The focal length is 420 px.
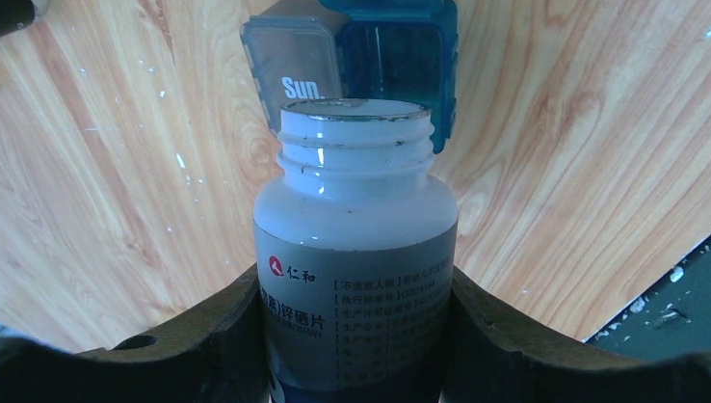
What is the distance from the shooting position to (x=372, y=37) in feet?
0.340

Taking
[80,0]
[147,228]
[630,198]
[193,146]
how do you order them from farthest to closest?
[147,228], [193,146], [80,0], [630,198]

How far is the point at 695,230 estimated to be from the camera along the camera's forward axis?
0.441ft

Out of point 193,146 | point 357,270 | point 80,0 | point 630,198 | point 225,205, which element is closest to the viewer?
point 357,270

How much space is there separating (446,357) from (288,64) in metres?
0.091

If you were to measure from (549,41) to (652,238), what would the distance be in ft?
0.269

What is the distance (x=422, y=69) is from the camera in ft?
0.351

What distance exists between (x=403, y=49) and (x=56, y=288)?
47.3 centimetres

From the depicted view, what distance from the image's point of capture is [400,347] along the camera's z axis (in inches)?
3.68

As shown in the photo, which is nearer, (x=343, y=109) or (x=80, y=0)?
(x=343, y=109)

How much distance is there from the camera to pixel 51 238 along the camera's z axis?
13.15 inches

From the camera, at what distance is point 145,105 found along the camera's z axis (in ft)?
0.606

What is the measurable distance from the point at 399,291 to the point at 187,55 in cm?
12.4

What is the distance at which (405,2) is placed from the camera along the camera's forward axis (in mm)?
98

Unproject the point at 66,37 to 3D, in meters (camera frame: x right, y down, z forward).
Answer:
(-0.118, -0.067, 0.172)

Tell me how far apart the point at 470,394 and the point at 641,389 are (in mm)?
53

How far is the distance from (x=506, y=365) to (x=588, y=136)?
0.086 m

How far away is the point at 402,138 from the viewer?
0.283ft

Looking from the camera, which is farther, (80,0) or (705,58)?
(80,0)

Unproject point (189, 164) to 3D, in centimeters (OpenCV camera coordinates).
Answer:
(-8.1, -1.8, 20.4)

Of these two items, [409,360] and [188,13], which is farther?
[188,13]

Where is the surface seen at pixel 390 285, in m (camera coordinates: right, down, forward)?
(0.007, 0.018, 0.087)

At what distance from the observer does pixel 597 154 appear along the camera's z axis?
128 millimetres
